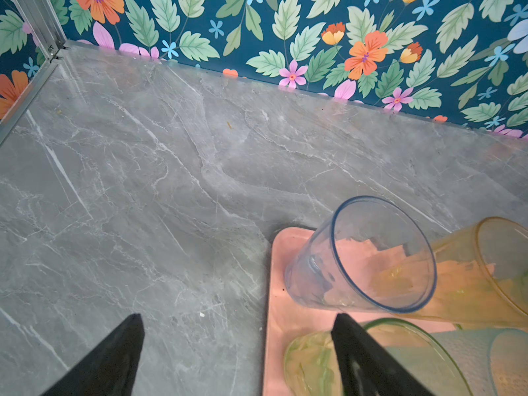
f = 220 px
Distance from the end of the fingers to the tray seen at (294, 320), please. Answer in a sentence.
The Euclidean distance from the gripper fingertips to the tray is 7.9 inches.
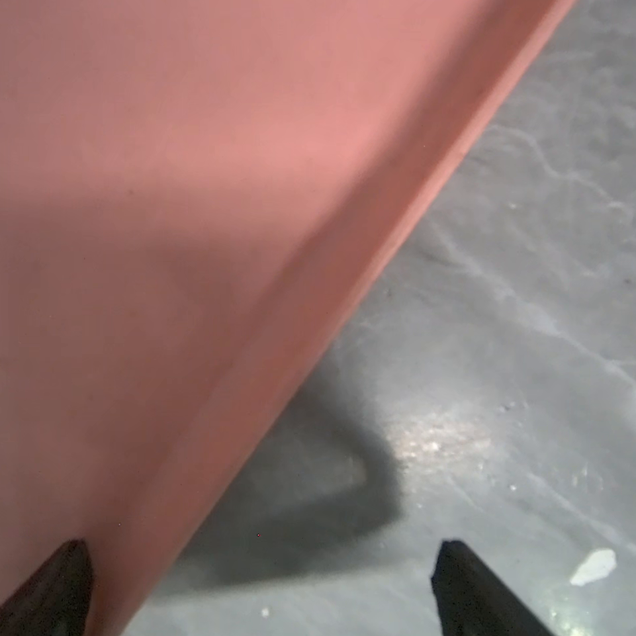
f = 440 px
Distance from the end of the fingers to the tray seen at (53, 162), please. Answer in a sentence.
The Euclidean distance from the gripper fingertips to the tray is 3.4 inches.
